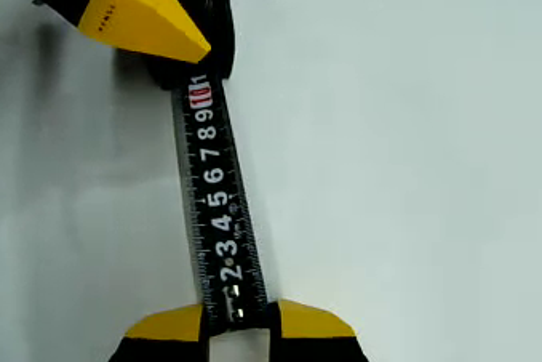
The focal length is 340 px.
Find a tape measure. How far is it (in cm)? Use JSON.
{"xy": [227, 268], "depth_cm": 11.1}
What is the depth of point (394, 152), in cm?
14.9
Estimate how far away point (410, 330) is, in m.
0.12
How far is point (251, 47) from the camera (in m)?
0.18
